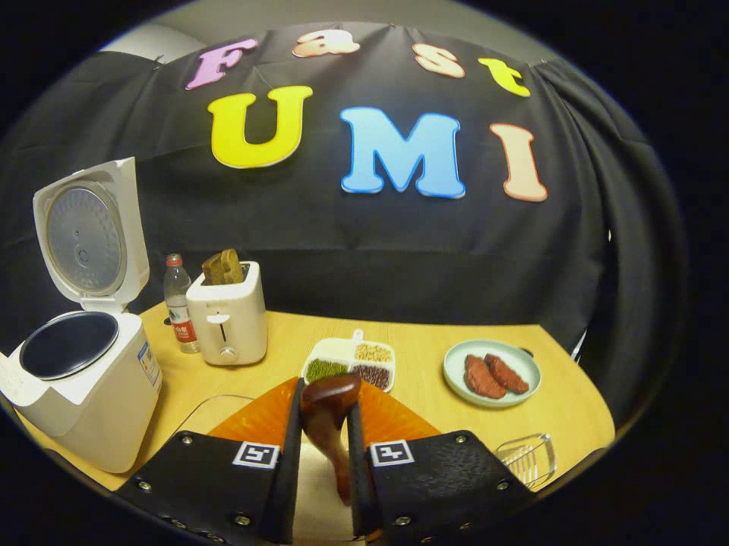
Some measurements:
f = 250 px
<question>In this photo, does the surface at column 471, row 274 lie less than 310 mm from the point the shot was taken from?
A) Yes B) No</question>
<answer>B</answer>
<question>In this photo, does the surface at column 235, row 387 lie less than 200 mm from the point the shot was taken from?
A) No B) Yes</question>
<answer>A</answer>
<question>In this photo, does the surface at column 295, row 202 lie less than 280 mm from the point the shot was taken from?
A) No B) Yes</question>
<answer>A</answer>
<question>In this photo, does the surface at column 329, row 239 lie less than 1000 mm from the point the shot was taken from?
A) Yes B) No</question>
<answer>A</answer>
